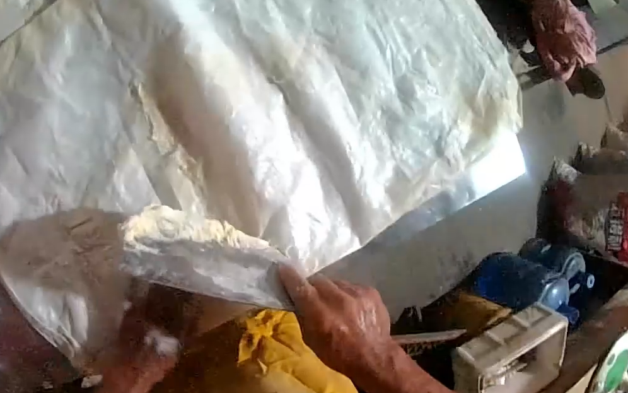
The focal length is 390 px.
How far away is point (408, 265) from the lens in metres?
1.412

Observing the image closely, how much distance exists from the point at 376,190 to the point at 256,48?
23.5 cm

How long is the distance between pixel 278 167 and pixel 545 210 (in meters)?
1.514

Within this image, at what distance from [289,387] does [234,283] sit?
21.3 centimetres

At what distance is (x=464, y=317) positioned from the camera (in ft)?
4.050

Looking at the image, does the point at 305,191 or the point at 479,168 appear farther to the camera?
the point at 479,168

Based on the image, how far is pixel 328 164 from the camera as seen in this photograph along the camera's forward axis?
487mm

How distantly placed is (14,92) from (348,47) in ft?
1.435

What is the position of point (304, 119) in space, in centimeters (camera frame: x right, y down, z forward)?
(-1.0, -9.5, 47.3)

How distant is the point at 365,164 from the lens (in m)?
0.498

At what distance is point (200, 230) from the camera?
1.327ft

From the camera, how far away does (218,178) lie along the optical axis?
1.464 ft

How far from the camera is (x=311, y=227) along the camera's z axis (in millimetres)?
477

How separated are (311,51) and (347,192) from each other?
0.605 feet

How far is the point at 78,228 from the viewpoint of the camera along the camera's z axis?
0.418 meters

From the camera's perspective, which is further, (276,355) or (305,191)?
(276,355)

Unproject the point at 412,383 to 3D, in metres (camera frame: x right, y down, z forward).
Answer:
(0.107, 0.186, 0.354)

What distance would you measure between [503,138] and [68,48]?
0.627m

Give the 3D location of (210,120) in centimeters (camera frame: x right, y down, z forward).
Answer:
(-11.7, -8.8, 42.6)

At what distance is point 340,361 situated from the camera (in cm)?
36.3
